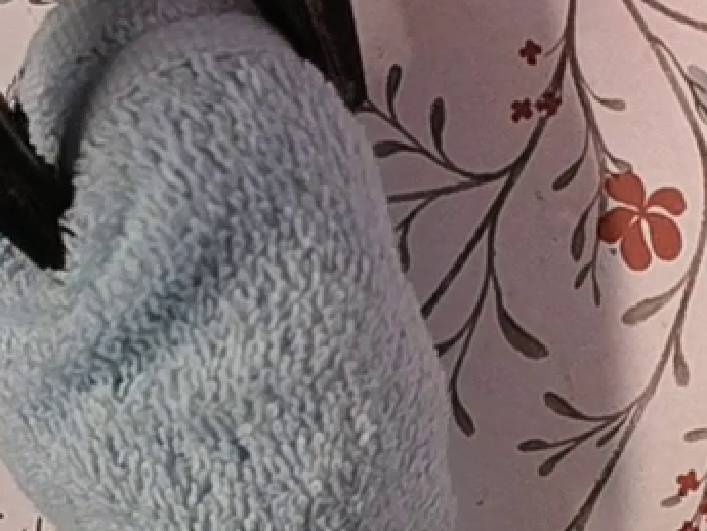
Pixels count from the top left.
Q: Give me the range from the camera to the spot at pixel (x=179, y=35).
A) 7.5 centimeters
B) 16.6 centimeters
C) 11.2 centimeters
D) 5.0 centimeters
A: A
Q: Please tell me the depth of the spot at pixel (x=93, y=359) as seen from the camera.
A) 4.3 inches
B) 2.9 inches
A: B
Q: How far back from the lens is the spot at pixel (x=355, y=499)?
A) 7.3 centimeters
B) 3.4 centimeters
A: A
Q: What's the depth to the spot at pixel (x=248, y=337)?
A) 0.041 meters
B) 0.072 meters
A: B
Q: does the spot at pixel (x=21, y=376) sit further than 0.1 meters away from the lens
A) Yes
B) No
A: B
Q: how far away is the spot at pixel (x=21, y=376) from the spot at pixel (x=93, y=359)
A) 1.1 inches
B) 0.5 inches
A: B
